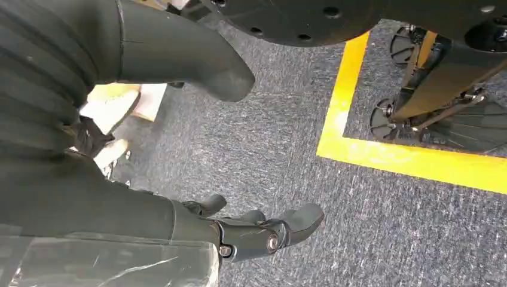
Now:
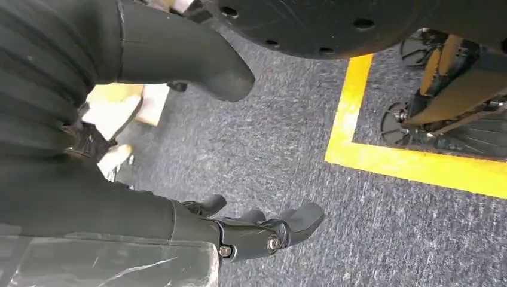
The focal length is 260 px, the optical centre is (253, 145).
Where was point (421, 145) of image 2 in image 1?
[408, 140]
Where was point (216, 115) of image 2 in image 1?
[212, 110]
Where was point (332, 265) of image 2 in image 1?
[321, 255]
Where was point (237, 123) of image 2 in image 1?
[232, 118]
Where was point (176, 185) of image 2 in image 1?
[171, 180]
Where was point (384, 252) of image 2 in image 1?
[371, 241]
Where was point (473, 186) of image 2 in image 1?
[455, 179]
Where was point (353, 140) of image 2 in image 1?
[344, 135]
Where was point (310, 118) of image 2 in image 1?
[303, 113]
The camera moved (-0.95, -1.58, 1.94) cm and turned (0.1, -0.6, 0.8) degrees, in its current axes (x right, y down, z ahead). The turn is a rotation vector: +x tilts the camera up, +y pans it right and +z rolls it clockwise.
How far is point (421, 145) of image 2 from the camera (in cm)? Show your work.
In image 1: (408, 140)
Lens distortion: small
Corrected for the turn = (408, 140) rotated by (-0.1, 0.6, -0.8) degrees = (412, 138)
Parallax in x = 412 - 421 = -9 px, too small to triangulate
Depth by eye ≈ 52.3 cm
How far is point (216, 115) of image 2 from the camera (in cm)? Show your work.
In image 1: (212, 110)
Lens distortion: small
Corrected for the turn = (212, 110) rotated by (-0.1, 0.6, -0.8) degrees = (214, 111)
Parallax in y = 111 - 115 = -4 px, too small to triangulate
Depth by eye ≈ 101.8 cm
